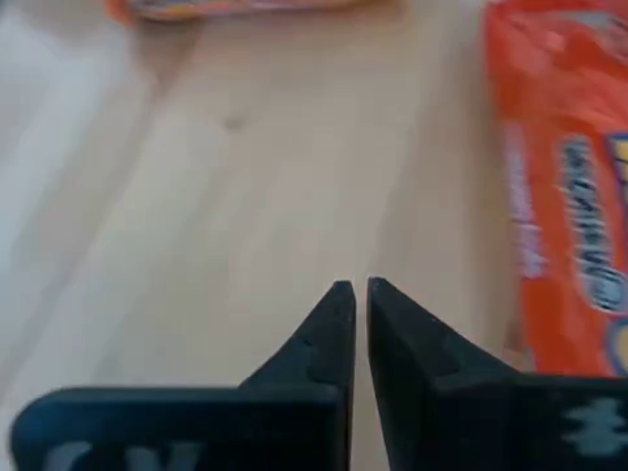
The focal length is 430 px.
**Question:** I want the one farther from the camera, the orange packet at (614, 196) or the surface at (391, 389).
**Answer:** orange packet at (614, 196)

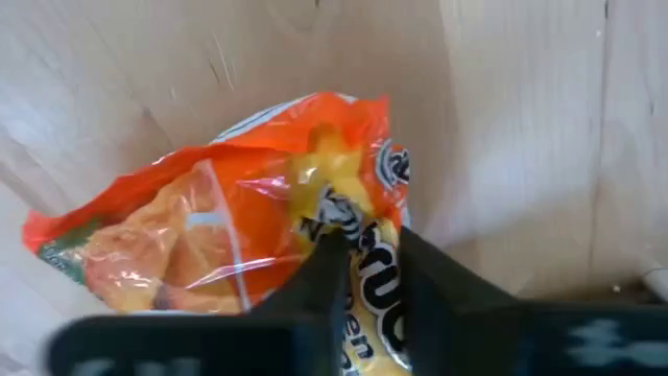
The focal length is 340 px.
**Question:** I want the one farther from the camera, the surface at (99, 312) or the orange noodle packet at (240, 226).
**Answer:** surface at (99, 312)

